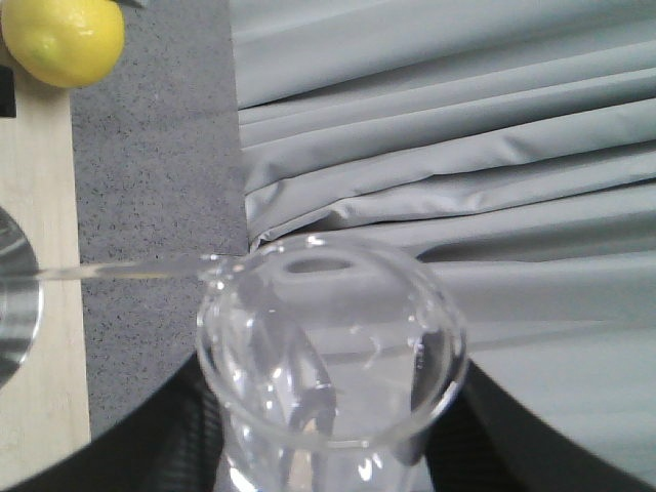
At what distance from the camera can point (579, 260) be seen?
1.914ft

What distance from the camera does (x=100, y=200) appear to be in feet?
1.336

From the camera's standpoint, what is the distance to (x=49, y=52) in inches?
11.17

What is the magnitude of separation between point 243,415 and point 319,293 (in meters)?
0.062

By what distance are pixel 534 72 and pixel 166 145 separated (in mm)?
425

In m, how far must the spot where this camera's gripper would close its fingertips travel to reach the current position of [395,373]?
0.032

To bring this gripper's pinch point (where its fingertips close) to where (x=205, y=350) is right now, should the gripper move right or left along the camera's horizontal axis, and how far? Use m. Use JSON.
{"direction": "left", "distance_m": 0.026}

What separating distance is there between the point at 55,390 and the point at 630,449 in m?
0.573

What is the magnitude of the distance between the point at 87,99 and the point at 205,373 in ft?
1.247

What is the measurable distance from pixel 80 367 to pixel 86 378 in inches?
1.49

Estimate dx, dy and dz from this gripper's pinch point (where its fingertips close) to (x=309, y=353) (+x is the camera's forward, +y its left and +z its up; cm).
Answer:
(2.0, 0.7, -0.1)

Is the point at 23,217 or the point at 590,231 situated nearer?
the point at 23,217

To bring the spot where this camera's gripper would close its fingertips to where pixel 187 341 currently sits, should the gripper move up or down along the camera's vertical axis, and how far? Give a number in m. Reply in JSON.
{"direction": "down", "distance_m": 0.076}

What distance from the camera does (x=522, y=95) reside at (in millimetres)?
589

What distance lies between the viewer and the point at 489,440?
73 millimetres

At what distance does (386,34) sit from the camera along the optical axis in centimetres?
65.0

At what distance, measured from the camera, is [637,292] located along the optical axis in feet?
1.891

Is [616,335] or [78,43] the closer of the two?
[78,43]

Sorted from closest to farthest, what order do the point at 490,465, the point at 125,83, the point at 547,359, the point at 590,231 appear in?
the point at 490,465 → the point at 125,83 → the point at 590,231 → the point at 547,359

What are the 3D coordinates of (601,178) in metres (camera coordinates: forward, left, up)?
(0.574, -0.306, 0.064)

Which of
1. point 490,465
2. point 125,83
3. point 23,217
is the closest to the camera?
point 490,465

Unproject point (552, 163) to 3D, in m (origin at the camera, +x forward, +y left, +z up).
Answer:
(0.609, -0.267, 0.086)

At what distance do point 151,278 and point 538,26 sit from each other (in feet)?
1.771

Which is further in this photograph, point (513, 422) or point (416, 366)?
point (416, 366)

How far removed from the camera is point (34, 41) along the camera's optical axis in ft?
0.918

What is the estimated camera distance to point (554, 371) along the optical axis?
2.043 feet

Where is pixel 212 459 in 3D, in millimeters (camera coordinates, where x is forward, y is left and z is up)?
(93, 22, -41)
